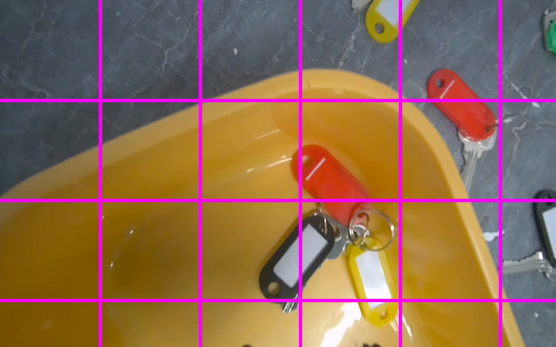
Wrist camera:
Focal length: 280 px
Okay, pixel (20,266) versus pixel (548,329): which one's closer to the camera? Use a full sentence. Between pixel (20,266) and pixel (548,329), the one closer to the camera is pixel (20,266).
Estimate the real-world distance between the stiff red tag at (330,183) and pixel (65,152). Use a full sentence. Measured in 3D, the distance from the stiff red tag at (330,183) to pixel (65,152) is 130 mm.
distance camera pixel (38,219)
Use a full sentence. The estimated depth of pixel (38,219) from the camera is 87 mm.
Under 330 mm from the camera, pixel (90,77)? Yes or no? yes
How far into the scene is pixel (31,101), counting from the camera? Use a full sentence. The distance from the camera to pixel (31,101) comes out to 149 mm.
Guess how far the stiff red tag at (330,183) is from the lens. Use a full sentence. The depth of the stiff red tag at (330,183) is 149 mm.
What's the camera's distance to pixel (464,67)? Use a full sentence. In this image, the depth of pixel (464,67) is roughly 168 mm.
